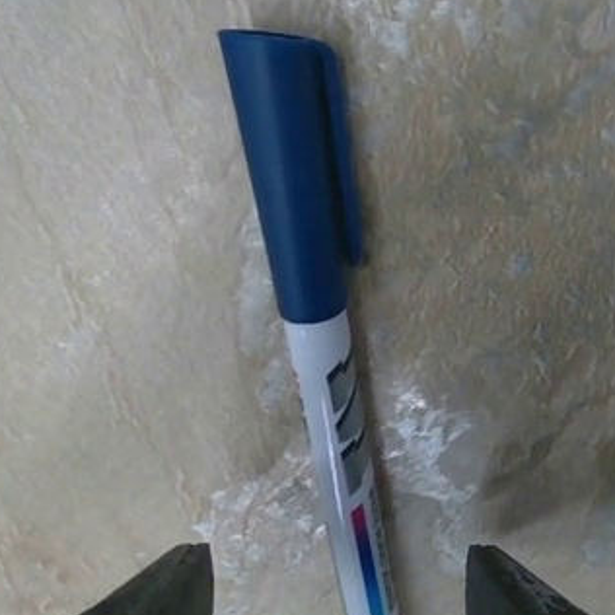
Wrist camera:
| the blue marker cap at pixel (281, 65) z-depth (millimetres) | 110 |
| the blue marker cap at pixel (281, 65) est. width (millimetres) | 15 |
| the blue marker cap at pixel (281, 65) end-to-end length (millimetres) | 41 |
